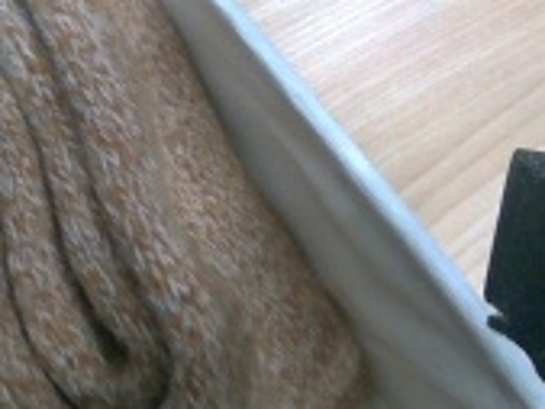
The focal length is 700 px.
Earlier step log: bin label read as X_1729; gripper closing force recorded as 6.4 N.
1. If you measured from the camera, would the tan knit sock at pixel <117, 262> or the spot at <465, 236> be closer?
the tan knit sock at pixel <117, 262>
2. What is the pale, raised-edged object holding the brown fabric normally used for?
Holding or storing items
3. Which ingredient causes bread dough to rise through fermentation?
Yeast
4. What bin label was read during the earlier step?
The bin label was read as X_1729.
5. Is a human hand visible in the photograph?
No
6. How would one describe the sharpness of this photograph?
Soft and somewhat blurry
